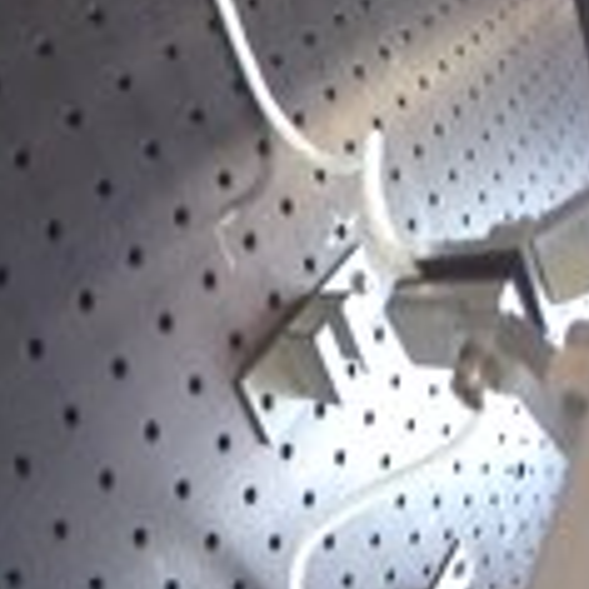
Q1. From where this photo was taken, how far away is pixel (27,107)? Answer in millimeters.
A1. 180 mm

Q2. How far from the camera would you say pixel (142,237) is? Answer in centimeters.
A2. 20.9 cm

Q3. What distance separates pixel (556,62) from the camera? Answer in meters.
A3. 0.433 m

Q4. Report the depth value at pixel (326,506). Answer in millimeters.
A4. 264 mm

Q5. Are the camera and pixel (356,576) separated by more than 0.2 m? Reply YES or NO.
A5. YES

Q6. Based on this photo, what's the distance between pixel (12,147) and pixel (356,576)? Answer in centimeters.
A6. 23.7 cm

